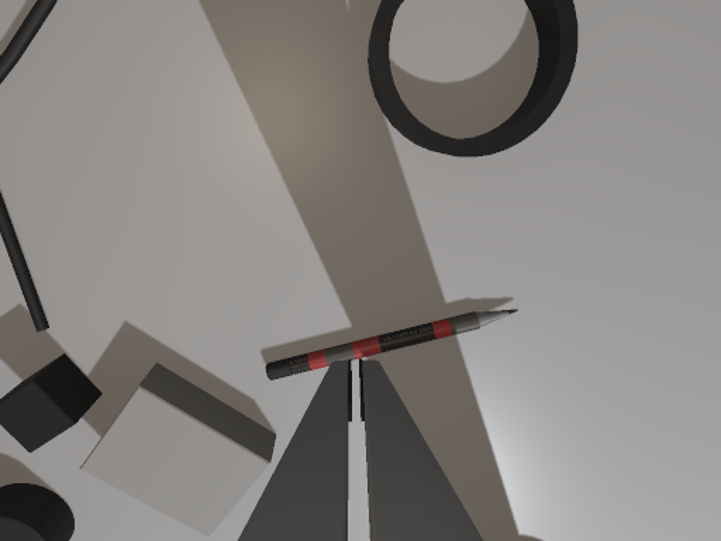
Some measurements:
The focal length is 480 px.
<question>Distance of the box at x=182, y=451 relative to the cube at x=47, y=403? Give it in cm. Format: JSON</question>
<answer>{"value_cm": 7.1}</answer>
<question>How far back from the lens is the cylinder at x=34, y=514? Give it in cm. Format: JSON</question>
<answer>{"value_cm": 27.2}</answer>
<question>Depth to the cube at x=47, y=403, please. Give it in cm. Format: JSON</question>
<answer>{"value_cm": 24.0}</answer>
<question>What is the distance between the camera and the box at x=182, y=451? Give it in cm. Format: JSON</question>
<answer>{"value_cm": 25.6}</answer>
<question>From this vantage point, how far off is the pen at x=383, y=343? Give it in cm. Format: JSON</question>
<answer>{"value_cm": 26.3}</answer>
